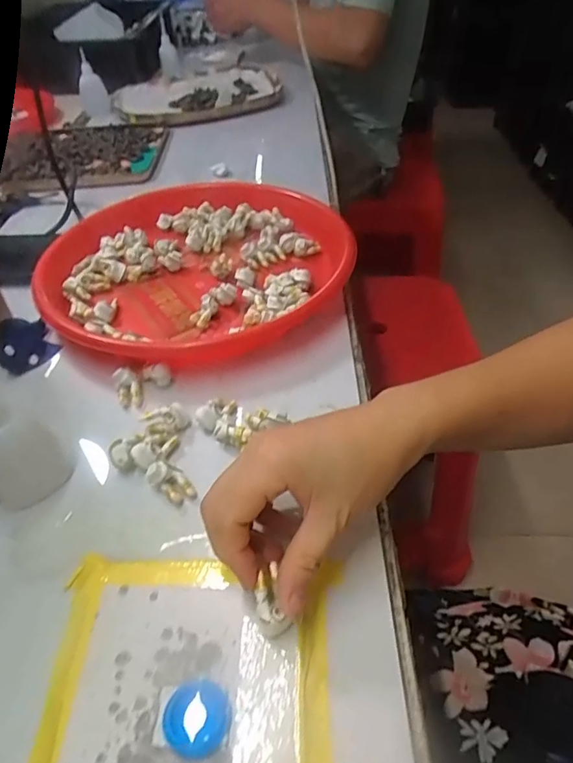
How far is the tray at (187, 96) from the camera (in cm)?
93.2
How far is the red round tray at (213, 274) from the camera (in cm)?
49.7
